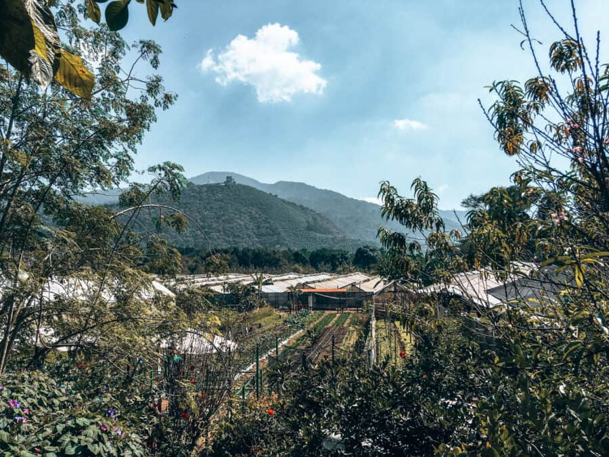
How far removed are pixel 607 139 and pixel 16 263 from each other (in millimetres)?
5978

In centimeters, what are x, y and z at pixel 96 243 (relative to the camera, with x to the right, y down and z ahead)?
(-326, 23, 526)

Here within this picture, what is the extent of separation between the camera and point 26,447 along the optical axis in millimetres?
2305

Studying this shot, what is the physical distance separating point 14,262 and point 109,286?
3.57 ft

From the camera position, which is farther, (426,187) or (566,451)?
(426,187)

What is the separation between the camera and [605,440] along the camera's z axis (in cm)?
123

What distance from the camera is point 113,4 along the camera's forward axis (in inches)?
28.3

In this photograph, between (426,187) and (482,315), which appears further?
(426,187)

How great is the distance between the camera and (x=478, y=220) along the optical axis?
373 cm

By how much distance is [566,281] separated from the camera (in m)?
2.81

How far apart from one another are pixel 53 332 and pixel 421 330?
5.00m

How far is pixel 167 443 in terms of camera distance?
155 inches

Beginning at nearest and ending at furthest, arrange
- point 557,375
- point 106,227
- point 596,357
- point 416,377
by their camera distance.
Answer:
point 596,357 → point 557,375 → point 416,377 → point 106,227

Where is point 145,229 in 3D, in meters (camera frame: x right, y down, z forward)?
(-2.69, 0.02, 5.69)

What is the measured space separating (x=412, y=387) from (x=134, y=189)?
18.3ft

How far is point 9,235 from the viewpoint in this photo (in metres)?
4.47

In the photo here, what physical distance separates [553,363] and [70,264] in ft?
17.4

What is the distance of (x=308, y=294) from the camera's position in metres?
26.9

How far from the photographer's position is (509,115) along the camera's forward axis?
11.8ft

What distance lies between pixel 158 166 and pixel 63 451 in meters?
3.89

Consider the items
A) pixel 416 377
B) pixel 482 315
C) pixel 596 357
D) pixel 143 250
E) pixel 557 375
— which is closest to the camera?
pixel 596 357

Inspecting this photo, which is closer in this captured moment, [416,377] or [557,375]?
[557,375]

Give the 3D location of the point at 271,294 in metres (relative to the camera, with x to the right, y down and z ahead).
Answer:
(-2.67, 5.28, 26.72)
